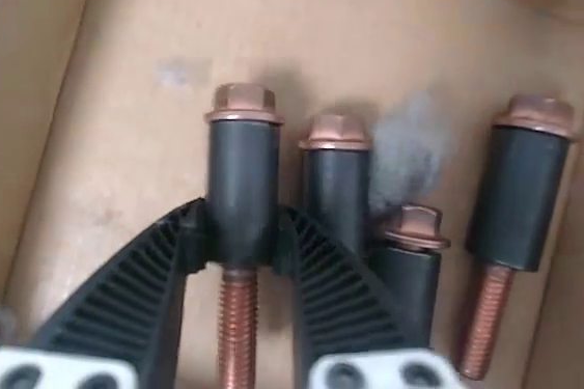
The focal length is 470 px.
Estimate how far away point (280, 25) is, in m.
0.141
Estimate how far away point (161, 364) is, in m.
0.080
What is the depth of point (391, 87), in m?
0.139
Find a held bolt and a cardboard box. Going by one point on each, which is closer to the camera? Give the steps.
Held bolt: at (238, 327), depth ≈ 11.0 cm
Cardboard box: at (129, 47), depth ≈ 14.1 cm
Comparison: 11.0 < 14.1
Closer: held bolt
